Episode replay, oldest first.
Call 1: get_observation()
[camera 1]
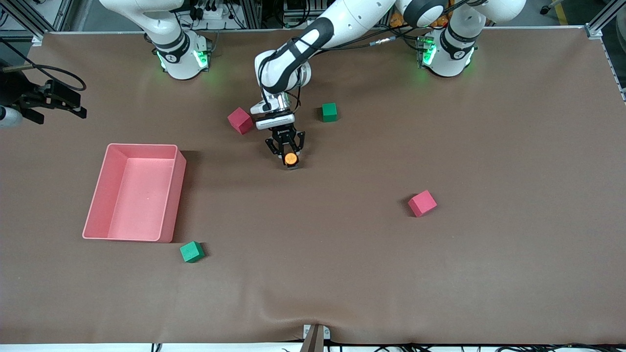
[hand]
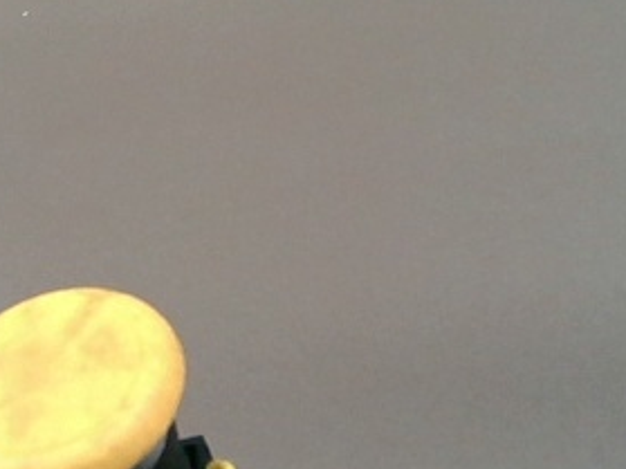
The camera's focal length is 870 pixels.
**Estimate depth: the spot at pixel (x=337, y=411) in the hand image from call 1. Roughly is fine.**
21 centimetres

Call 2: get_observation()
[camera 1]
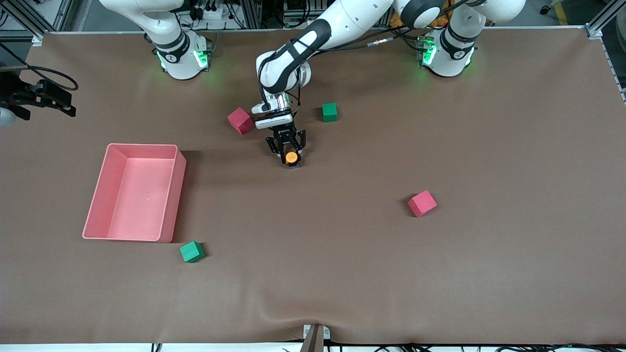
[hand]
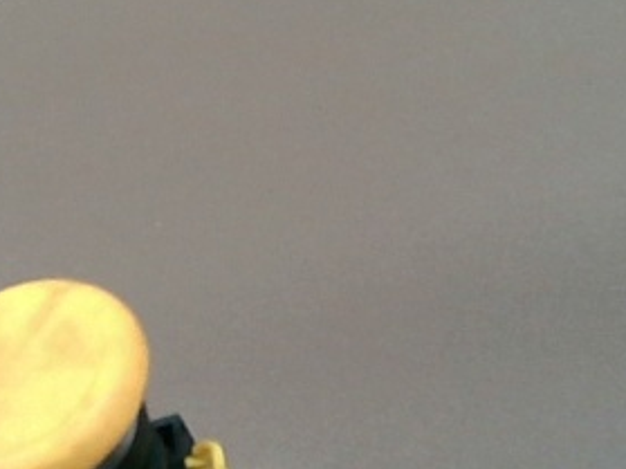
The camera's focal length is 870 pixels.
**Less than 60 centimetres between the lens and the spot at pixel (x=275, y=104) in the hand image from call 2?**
yes

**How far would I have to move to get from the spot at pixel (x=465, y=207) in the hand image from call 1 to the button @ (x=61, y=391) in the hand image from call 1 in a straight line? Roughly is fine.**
16 centimetres

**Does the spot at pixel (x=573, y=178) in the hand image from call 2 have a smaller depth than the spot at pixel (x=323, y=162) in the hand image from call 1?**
yes

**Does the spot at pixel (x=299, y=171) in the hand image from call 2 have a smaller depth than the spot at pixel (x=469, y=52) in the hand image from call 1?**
yes

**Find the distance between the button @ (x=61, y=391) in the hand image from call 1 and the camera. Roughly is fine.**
11 centimetres

